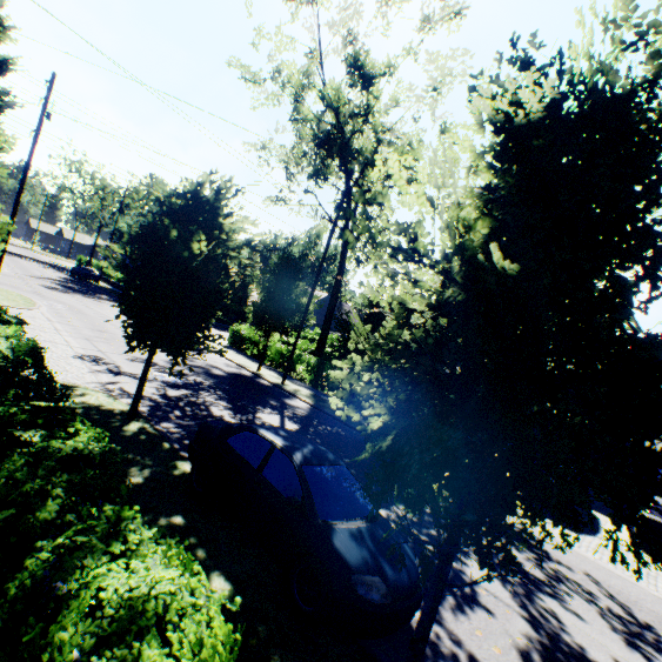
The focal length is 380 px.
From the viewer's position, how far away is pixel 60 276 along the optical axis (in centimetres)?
3975

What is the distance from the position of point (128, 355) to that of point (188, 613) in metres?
15.5

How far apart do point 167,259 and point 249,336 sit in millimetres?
18633

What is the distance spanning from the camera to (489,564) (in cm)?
323

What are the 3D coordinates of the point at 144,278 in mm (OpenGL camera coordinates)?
(-3919, 1096, -7853)

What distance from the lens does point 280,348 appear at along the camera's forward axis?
25.0 metres

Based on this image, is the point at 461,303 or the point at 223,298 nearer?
the point at 461,303

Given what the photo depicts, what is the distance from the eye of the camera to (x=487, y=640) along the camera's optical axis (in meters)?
5.73

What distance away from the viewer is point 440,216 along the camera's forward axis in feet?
10.4

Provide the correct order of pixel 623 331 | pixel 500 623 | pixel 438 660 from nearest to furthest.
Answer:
pixel 623 331
pixel 438 660
pixel 500 623

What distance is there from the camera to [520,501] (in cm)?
312

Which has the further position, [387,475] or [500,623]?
[500,623]

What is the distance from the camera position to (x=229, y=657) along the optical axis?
2191mm

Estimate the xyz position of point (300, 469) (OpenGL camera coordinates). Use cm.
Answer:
(-49, -221, -588)

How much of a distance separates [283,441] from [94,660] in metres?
4.54

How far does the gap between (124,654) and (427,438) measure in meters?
2.91

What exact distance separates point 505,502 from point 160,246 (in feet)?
29.4

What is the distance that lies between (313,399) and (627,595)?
13.3 m

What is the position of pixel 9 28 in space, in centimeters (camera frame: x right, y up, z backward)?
(-1383, 1298, -1642)

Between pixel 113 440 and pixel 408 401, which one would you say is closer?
pixel 408 401

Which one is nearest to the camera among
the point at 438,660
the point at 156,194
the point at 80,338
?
the point at 438,660

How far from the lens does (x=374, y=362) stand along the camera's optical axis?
3.25m

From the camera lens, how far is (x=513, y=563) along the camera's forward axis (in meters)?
2.60
